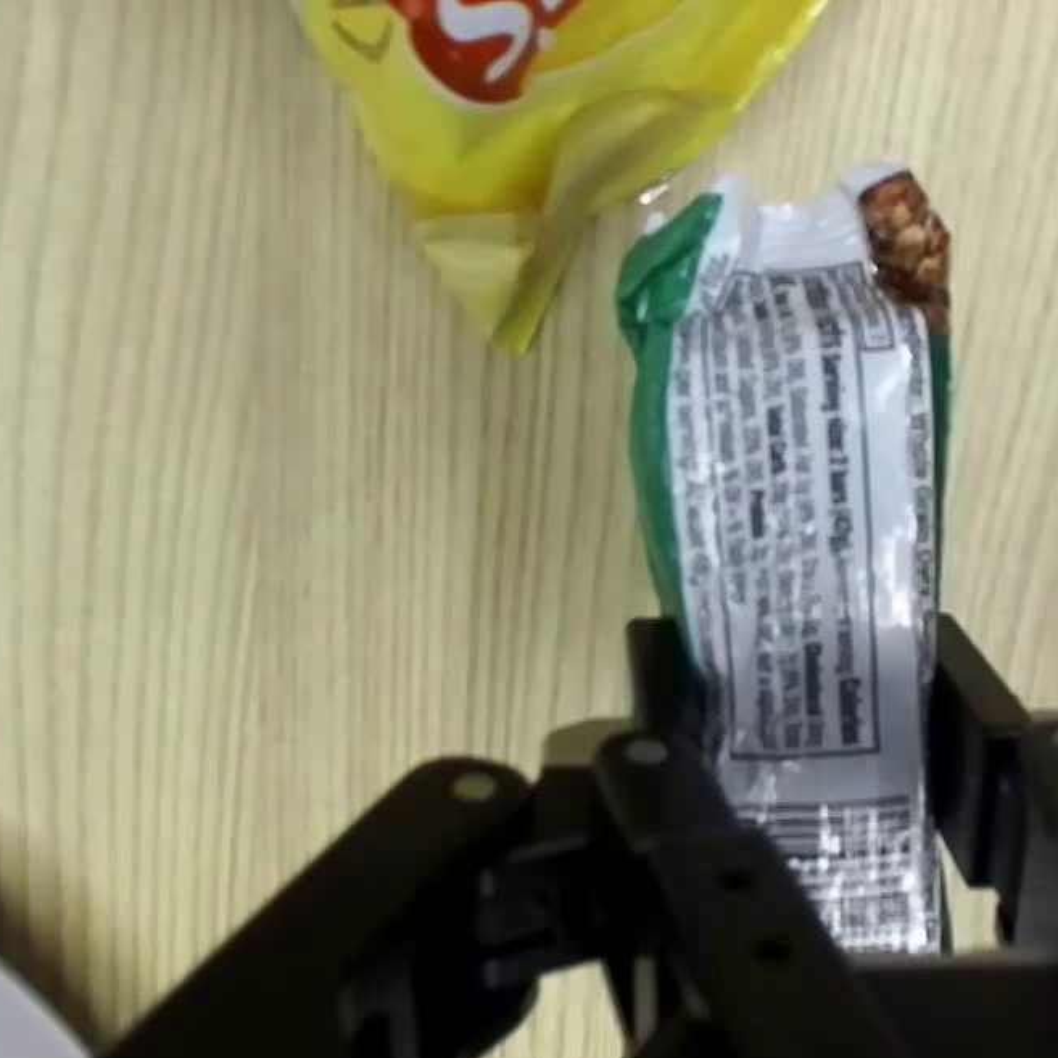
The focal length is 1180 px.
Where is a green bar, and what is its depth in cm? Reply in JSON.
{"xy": [804, 483], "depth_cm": 14.1}
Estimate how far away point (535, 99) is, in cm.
17.0
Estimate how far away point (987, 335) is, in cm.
22.4
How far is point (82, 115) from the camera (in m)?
0.200
